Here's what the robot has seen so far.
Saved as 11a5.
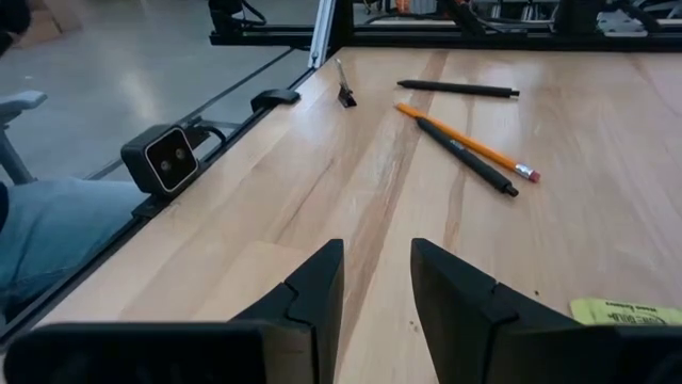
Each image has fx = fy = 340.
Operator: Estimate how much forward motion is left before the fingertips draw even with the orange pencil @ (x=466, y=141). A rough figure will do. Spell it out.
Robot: Two hundred twenty-one millimetres
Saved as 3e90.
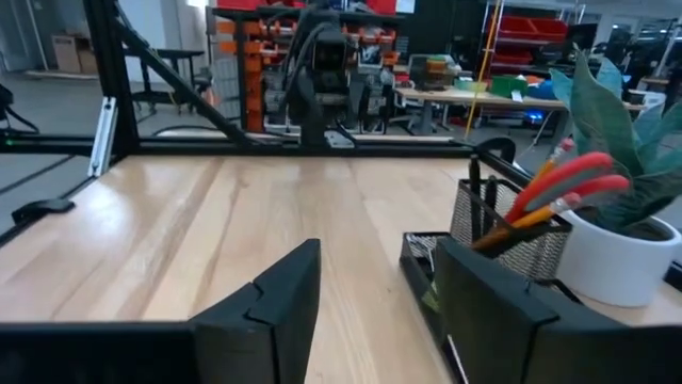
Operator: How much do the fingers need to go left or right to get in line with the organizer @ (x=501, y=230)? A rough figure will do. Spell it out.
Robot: Right one hundred sixteen millimetres
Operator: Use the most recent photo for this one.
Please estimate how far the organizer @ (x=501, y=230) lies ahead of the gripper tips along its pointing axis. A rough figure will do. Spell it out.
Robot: One hundred fifty-one millimetres
